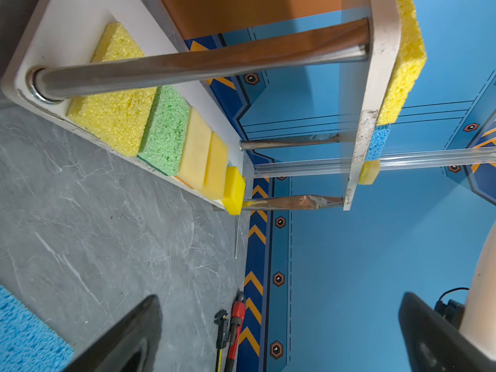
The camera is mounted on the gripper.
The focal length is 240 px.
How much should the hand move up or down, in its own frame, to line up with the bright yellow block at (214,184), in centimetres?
down 14.3
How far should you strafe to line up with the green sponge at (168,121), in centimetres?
left 15.7
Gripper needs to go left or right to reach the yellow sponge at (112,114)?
left
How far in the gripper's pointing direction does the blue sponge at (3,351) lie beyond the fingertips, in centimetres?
6.6
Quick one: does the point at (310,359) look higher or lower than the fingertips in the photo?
lower
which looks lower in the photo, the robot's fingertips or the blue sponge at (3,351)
the blue sponge at (3,351)
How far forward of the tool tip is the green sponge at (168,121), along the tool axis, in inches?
11.0
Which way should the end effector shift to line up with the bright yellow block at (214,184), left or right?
left
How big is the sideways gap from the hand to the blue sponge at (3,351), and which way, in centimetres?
left 24.3
